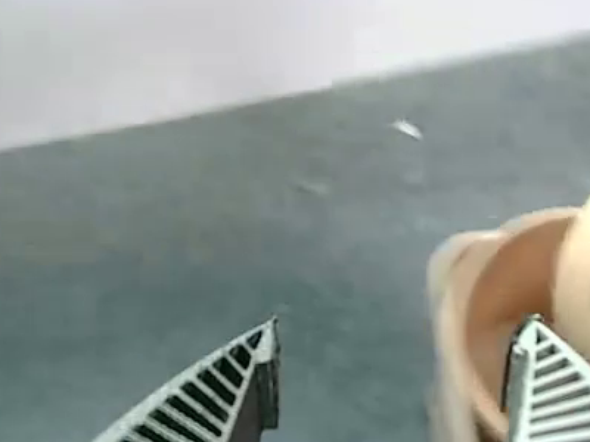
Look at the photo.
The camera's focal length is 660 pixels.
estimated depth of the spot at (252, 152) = 455 millimeters.
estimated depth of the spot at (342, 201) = 425 millimeters.
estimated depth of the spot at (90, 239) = 436 millimeters.
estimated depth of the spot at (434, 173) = 427 millimeters.
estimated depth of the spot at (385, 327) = 379 millimeters.
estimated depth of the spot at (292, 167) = 444 millimeters.
